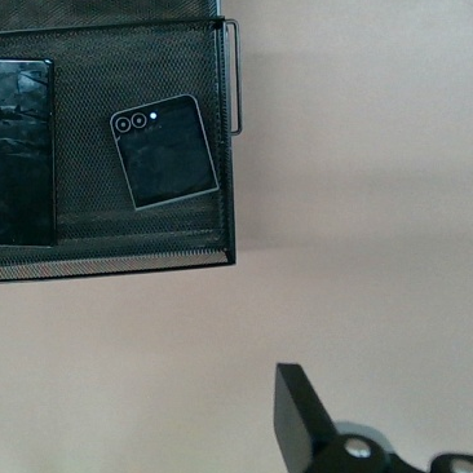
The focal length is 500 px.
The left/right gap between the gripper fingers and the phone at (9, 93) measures 11.0 cm left.
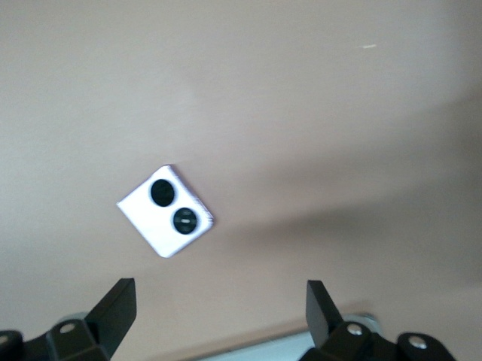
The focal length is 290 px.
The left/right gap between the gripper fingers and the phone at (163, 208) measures 8.0 cm left.
